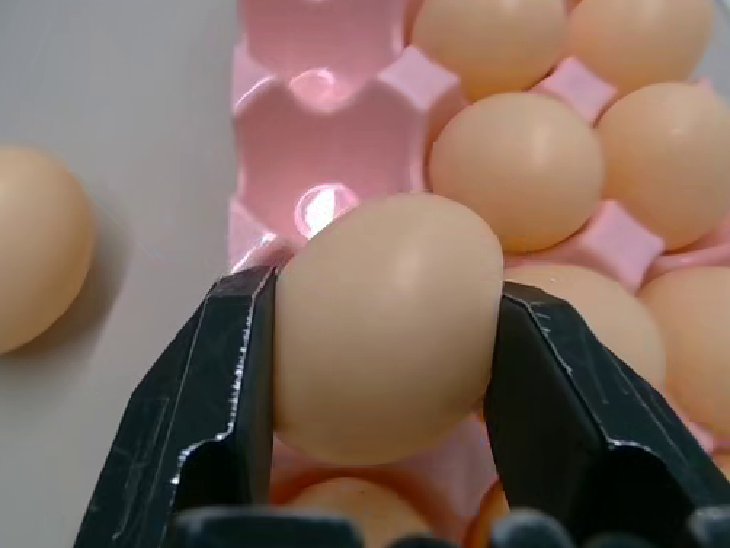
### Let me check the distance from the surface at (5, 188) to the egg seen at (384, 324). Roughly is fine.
Looks like 0.09 meters.

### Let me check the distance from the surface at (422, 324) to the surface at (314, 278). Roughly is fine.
Looks like 0.02 meters.

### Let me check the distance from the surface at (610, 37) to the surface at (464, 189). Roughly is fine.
Looks like 0.07 meters.

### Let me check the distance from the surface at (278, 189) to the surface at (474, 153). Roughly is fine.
Looks like 0.05 meters.

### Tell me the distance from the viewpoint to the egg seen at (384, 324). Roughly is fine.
Close to 0.08 meters.

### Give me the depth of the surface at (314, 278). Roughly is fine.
Its depth is about 0.09 meters.

